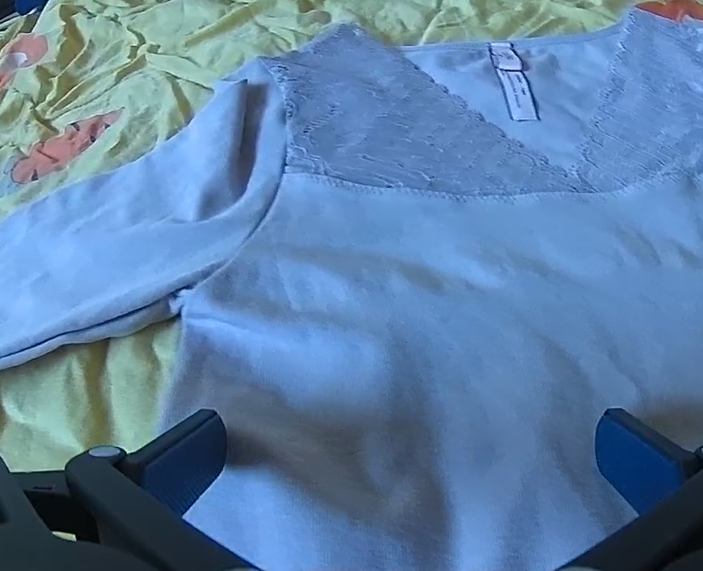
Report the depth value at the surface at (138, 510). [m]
Approximately 0.08 meters.
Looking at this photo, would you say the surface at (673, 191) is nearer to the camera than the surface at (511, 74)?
yes
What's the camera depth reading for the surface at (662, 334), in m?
It's 0.17 meters away.
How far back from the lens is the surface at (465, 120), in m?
The depth is 0.26 meters.
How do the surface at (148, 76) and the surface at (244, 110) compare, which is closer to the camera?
the surface at (244, 110)
